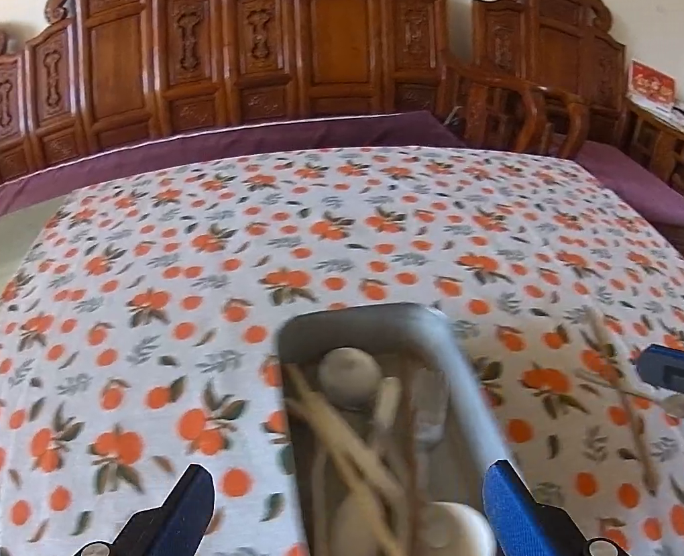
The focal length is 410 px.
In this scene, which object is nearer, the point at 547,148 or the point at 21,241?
the point at 21,241

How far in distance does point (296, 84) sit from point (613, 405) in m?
1.218

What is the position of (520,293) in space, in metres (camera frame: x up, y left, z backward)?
(-0.011, -0.182, -0.398)

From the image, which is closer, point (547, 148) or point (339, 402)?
point (339, 402)

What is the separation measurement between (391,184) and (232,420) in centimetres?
41.8

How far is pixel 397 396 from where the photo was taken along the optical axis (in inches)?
11.37

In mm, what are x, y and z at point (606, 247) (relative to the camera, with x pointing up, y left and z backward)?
(60, -366, -492)

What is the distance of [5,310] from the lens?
378mm

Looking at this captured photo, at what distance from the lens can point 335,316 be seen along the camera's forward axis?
292 millimetres

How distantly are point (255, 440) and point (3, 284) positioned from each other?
1.442 feet

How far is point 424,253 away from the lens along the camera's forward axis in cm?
44.5

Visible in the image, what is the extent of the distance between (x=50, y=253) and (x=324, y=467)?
1.583 feet

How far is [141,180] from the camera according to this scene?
625 mm

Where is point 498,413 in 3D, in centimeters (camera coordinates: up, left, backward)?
(-9.9, -11.9, -28.3)

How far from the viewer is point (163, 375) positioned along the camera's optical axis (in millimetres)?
307

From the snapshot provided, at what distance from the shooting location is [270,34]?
1.119 meters

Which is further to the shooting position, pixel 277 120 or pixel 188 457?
pixel 277 120

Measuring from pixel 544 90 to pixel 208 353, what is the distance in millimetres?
973

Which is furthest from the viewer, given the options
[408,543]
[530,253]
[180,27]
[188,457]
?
[180,27]

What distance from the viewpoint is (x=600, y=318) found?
0.373m

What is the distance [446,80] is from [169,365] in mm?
1246

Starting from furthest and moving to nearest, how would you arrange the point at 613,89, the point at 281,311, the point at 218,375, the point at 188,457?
1. the point at 613,89
2. the point at 281,311
3. the point at 218,375
4. the point at 188,457

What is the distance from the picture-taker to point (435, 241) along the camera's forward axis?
46.6cm
